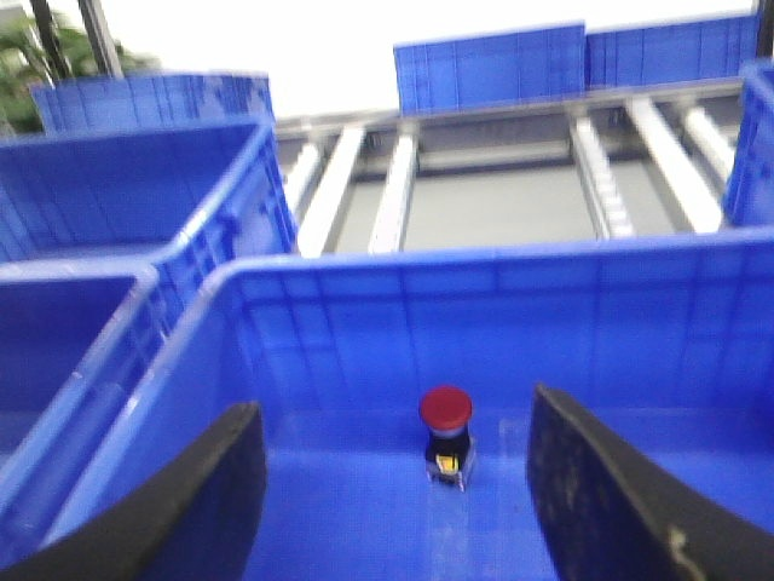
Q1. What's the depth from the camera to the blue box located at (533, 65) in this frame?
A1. approximately 1.383 m

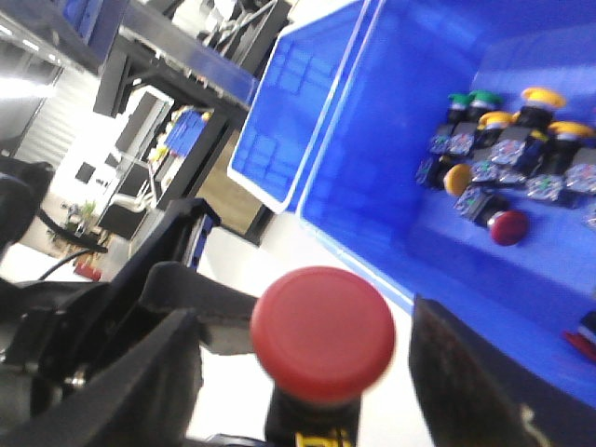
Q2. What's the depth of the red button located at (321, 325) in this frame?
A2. approximately 0.118 m

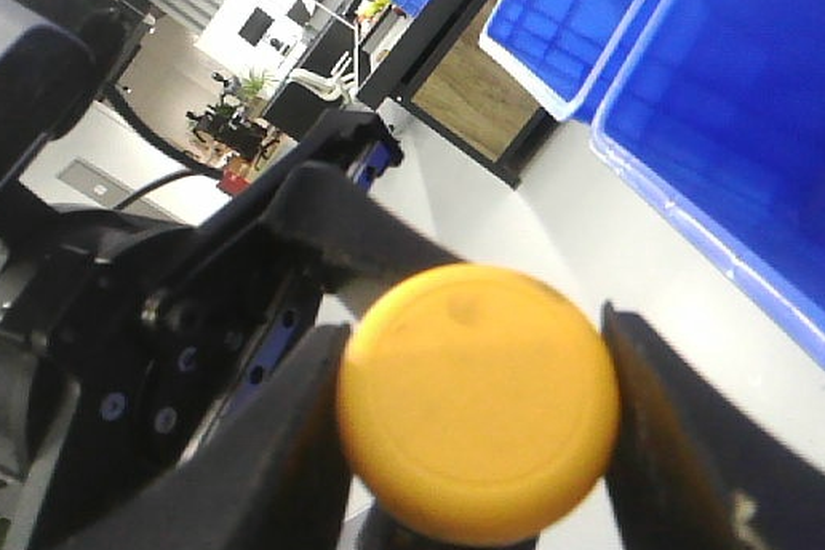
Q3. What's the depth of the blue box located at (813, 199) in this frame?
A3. approximately 0.537 m

